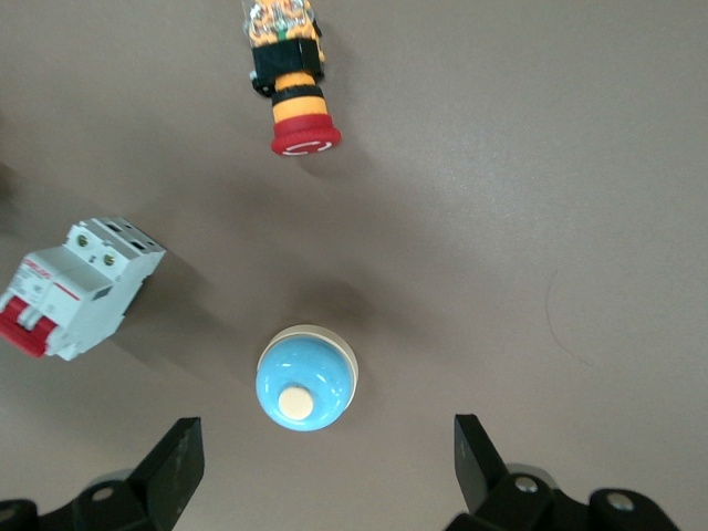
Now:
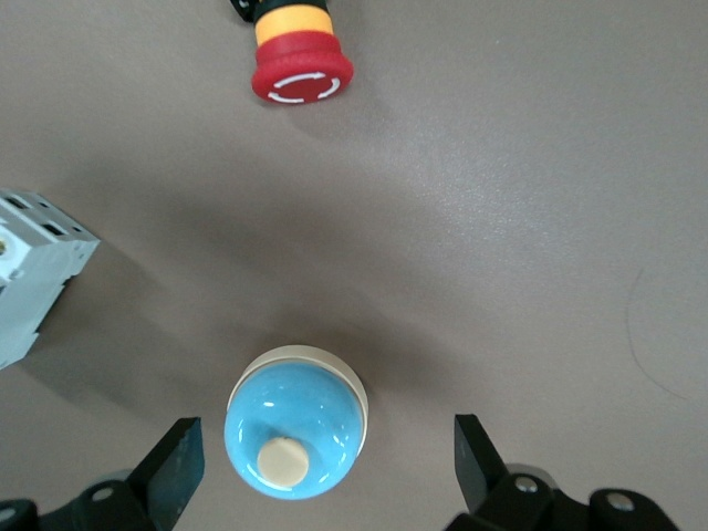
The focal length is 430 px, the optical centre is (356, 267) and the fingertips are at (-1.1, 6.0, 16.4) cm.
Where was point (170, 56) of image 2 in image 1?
[214, 121]
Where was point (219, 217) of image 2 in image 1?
[250, 233]
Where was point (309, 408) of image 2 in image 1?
[314, 368]
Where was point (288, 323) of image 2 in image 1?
[300, 309]
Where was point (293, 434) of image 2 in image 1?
[303, 384]
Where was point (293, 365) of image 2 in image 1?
[303, 339]
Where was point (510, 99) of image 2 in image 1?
[456, 146]
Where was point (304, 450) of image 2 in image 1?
[310, 396]
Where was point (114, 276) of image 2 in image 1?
[176, 275]
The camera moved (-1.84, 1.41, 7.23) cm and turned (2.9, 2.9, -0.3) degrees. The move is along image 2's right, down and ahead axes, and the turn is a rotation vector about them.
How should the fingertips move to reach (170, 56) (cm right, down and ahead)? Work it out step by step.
Match in image 1: (214, 121)
Lens distortion: small
Without the rotation = (214, 121) rotated by (-2.9, -2.9, 0.3) degrees = (193, 142)
Parallax in y = 142 − 56 = 86 px
Pixels from centre = 142 − 267 = -125 px
Depth = (focal length × move down − pixels from centre × move ahead) / parallax = (430 × 1.41 − (-125) × 7.23) / 86 = (606.3 − (-903.75)) / 86 = 1510.05 / 86 = 17.6 cm
Right of the camera = (x − centre x) × depth / focal length = (170 − 356) × 17.6 / 430 = -7.6 cm
Down from the camera = (y − centre y) × depth / focal length = (56 − 267) × 17.6 / 430 = -8.6 cm
Offset = (right, down, depth) − fingertips = (-7.6, -8.6, 17.6) − (-1.1, 6.0, 16.4) = (-6.5, -14.6, 1.2) cm
Between the fingers? no
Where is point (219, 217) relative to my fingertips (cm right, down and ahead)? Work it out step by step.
Match in image 1: (250, 233)
Lens distortion: small
Without the rotation = (250, 233) rotated by (-2.9, -2.9, 0.3) degrees = (227, 254)
Parallax in y = 254 − 217 = 37 px
Pixels from centre = 254 − 267 = -13 px
Depth = (focal length × move down − pixels from centre × move ahead) / parallax = (430 × 1.41 − (-13) × 7.23) / 37 = (606.3 − (-93.99)) / 37 = 700.29 / 37 = 18.9 cm
Right of the camera = (x − centre x) × depth / focal length = (219 − 356) × 18.9 / 430 = -6.0 cm
Down from the camera = (y − centre y) × depth / focal length = (217 − 267) × 18.9 / 430 = -2.2 cm
Offset = (right, down, depth) − fingertips = (-6.0, -2.2, 18.9) − (-1.1, 6.0, 16.4) = (-4.9, -8.2, 2.5) cm
Between the fingers? no
